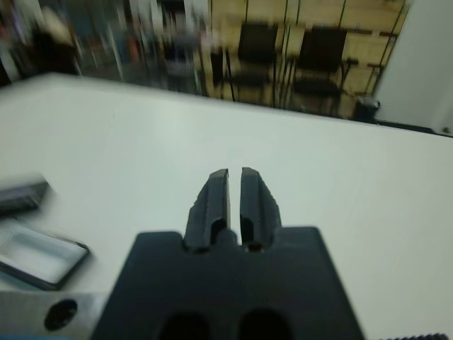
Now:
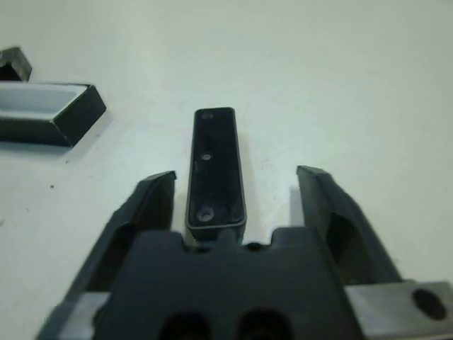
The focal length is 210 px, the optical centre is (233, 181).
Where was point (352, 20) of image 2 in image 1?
[316, 182]
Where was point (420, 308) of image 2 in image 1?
on the gripper
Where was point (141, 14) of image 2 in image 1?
[164, 149]
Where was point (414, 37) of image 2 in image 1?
[362, 208]
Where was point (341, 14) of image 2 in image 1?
[310, 173]
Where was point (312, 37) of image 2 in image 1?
[279, 201]
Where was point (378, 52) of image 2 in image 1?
[324, 226]
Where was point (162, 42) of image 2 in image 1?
[169, 187]
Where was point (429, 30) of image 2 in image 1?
[379, 200]
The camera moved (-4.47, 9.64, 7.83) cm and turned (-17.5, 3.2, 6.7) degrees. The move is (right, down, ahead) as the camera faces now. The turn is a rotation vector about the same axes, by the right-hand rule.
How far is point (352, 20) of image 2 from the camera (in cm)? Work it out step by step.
In image 1: (316, 182)
Lens distortion: small
Without the rotation = (316, 182) rotated by (17.5, -3.2, -6.7) degrees = (302, 107)
Shift in y = 107 - 20 = 87 px
Pixels from centre = 107 - 181 = -74 px
Depth = (focal length · move down - pixels from centre · move ahead) / shift = (210 · 9.64 - (-74) · 7.83) / 87 = (2024.4 - (-579.42)) / 87 = 2603.82 / 87 = 29.9 cm
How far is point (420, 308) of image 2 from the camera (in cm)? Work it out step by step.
In image 1: it moves with the camera, so can't triangulate
Depth by eye ≈ 4.4 cm
